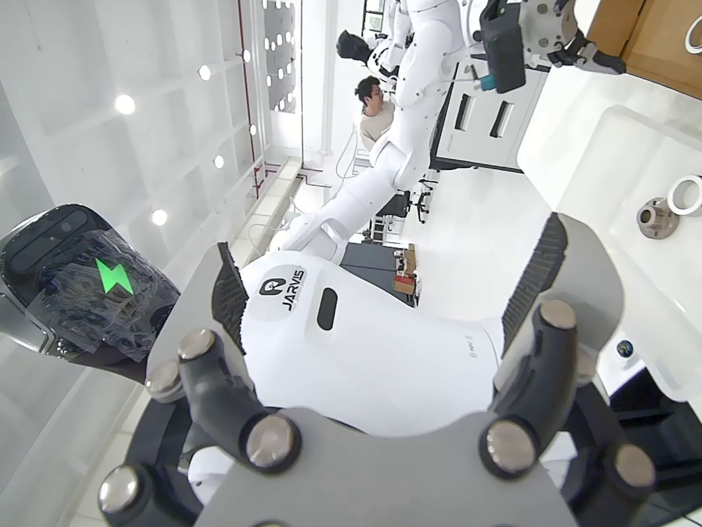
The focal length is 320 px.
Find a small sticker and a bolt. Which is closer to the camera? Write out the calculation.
Small sticker: pixel (276, 297), depth ≈ 40.0 cm
Bolt: pixel (197, 341), depth ≈ 7.5 cm
Comparison: 7.5 < 40.0
Closer: bolt
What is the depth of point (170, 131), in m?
4.265
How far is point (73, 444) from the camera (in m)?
3.227
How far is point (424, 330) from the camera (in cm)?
47.5
